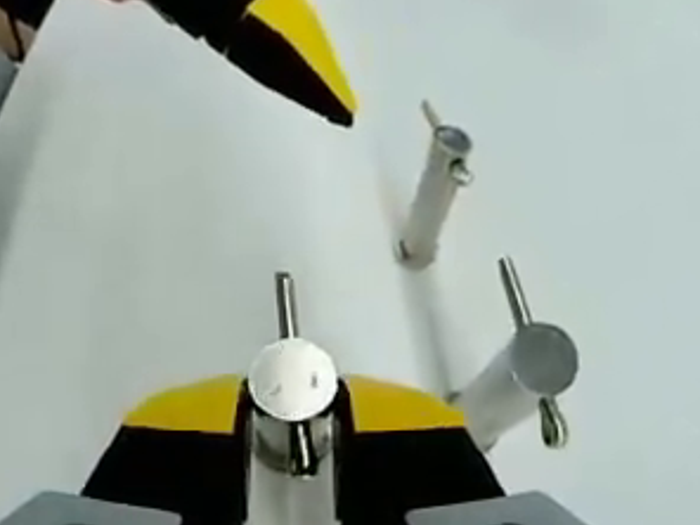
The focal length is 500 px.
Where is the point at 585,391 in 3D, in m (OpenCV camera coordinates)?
(0.092, 0.054, 0.178)

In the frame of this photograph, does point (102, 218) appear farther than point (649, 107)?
No

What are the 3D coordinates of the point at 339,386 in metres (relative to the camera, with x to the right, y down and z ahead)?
(-0.002, 0.029, 0.114)

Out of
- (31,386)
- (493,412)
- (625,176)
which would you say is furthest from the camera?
(625,176)

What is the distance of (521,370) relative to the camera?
0.113 meters

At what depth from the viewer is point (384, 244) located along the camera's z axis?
8.21 inches

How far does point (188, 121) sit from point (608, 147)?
0.234m

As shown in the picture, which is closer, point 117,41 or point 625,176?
point 625,176

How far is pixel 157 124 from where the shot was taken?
23.6 centimetres

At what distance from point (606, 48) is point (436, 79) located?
0.162m

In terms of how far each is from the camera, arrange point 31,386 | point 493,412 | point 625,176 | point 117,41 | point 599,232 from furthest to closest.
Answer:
point 117,41
point 625,176
point 599,232
point 31,386
point 493,412

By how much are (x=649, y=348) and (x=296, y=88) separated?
18.0cm

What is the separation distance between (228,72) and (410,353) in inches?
7.30

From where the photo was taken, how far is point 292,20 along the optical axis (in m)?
0.135

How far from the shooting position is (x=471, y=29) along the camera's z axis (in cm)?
31.3

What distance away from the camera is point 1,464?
0.450 feet

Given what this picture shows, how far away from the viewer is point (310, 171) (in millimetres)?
227

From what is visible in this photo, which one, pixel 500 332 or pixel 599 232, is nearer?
pixel 500 332

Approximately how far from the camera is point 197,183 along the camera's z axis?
0.217m

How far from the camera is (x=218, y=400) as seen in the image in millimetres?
101

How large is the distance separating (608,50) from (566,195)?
0.173 metres

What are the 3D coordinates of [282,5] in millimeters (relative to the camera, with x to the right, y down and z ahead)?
(-18, -75, 133)

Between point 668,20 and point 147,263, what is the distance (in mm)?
487
